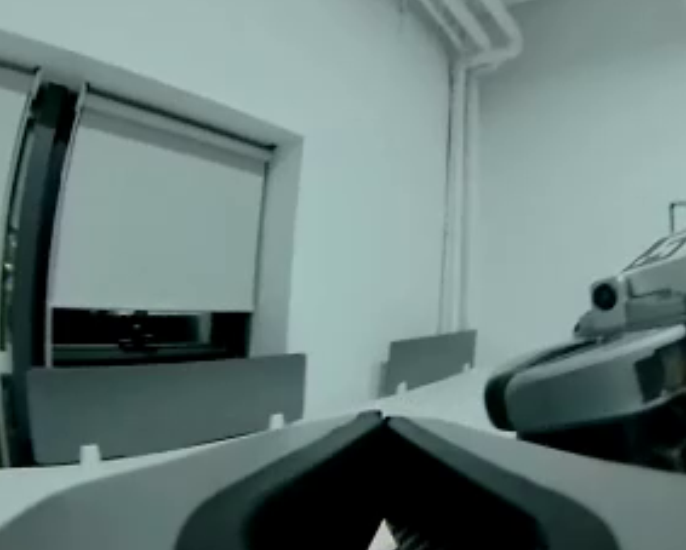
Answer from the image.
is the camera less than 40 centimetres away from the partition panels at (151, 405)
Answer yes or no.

no

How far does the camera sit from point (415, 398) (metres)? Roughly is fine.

~1.58 metres

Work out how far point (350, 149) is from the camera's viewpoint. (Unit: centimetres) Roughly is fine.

~150 centimetres

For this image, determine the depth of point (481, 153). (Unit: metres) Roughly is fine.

~2.23 metres

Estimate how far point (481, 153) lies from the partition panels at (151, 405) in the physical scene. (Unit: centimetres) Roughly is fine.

~226 centimetres

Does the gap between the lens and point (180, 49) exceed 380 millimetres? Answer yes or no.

yes

